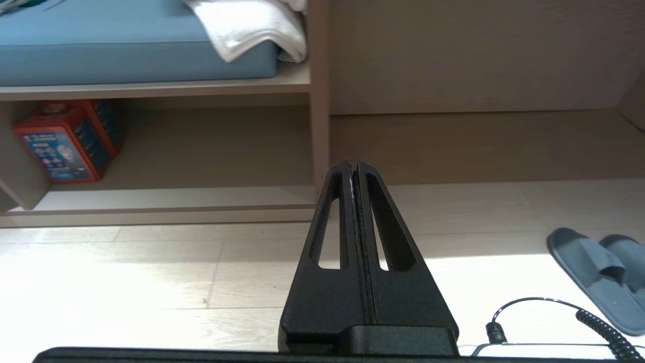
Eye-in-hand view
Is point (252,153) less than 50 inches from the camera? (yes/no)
yes
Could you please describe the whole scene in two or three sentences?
A black two-fingered gripper reaches into view from the bottom, above a floor lit by patches of bright sunlight. Behind it is a wooden unit with a blue cushion and white cloth on top, and red packages stored in the open space below. A pair of grey slippers and a black coiled cable are at the right.
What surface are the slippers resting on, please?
A pale, wood-look floor
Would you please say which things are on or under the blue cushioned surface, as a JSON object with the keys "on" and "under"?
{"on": "white cloth", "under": "red packages"}
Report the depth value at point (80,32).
roughly 24.4 inches
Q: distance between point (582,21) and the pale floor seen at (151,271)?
roughly 58.9 inches
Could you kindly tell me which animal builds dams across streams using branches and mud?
Beavers build dams across streams using branches and mud.
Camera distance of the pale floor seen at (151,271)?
roughly 32.7 inches
